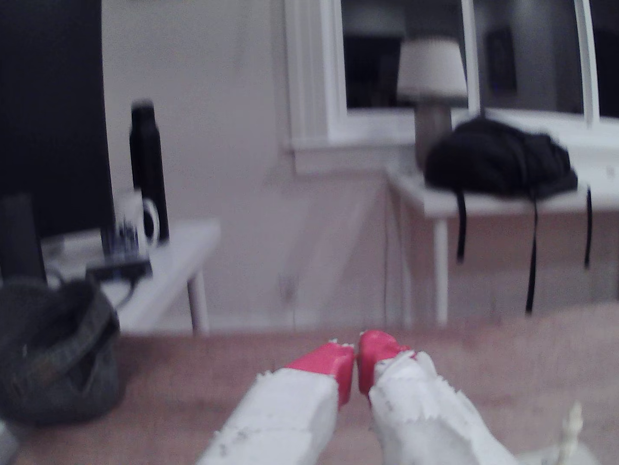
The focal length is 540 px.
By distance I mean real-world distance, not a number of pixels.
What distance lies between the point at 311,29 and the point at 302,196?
592mm

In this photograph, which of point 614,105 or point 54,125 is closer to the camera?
point 54,125

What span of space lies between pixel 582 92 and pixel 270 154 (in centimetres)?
136.5

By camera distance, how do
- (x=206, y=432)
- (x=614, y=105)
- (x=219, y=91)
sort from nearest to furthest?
(x=206, y=432) → (x=219, y=91) → (x=614, y=105)

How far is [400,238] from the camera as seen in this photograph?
1.856 metres

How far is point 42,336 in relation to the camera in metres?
0.414

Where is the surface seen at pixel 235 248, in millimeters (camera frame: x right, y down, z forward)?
(-262, 55, 1881)

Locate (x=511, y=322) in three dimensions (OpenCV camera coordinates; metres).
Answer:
(0.235, 0.104, 0.571)

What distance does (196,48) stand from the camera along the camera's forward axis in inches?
67.16

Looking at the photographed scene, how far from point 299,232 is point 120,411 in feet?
4.860

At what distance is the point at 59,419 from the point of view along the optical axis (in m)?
0.380

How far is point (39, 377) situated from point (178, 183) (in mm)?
1501

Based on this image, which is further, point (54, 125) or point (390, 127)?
point (390, 127)

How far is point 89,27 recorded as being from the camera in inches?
24.62

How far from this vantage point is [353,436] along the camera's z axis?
0.388 metres

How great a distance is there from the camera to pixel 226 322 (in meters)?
1.927

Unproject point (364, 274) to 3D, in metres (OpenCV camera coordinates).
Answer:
(0.199, 0.153, 1.930)

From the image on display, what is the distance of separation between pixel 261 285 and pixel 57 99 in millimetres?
1350

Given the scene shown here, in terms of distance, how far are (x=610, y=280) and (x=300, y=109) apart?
5.052 ft

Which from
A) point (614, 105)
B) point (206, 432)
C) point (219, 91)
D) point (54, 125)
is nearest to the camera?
point (206, 432)

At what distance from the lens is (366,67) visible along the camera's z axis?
182.5 cm

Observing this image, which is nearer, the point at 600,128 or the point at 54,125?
the point at 54,125

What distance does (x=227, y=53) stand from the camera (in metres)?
1.718
